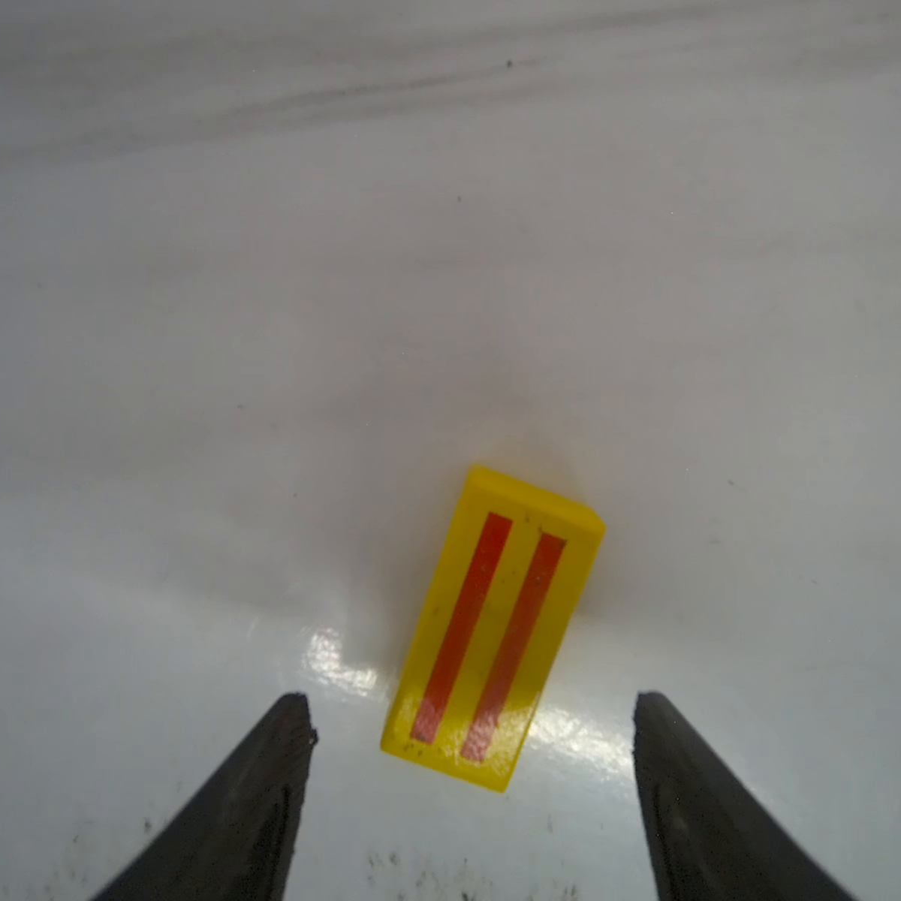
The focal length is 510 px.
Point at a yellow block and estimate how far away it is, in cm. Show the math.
Position in the image: (522, 542)
Edges: (437, 770), (541, 490)
Span in the image = √((541 - 437)² + (770 - 490)²) = 299 px
Physical span ≈ 5.8 cm
Distance = focal length × physical span / span in the image = 510 × 5.8 / 299 = 9.9 cm
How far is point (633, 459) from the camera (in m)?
0.109
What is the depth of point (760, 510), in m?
0.110
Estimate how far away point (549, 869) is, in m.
0.123
